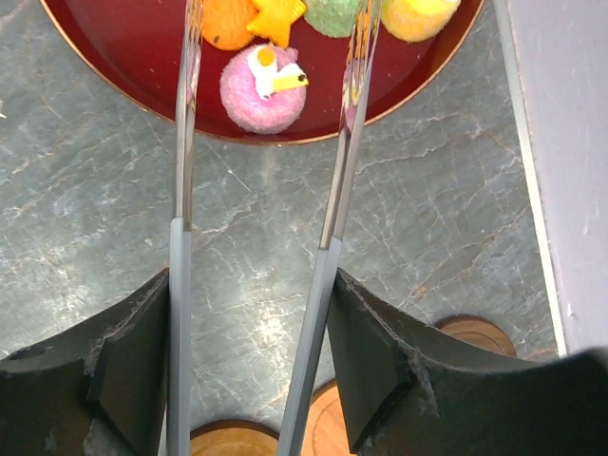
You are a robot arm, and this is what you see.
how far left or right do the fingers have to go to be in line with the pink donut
0.4 cm right.
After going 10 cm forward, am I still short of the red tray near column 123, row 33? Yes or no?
Yes.
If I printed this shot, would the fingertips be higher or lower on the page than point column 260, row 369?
Higher.
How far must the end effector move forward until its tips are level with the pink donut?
13.2 cm.
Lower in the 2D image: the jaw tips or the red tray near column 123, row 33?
The jaw tips.
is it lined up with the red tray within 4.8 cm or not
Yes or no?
No.
